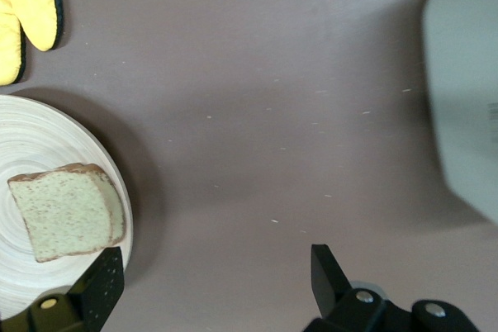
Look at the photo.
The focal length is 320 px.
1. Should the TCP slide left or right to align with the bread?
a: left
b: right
a
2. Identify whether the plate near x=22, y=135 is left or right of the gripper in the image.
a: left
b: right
a
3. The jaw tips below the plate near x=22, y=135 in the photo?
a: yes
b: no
a
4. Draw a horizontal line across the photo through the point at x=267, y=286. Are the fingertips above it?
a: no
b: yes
b
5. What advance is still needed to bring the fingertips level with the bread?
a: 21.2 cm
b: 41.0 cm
a
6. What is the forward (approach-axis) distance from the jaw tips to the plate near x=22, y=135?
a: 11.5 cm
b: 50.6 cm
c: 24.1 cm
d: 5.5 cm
c
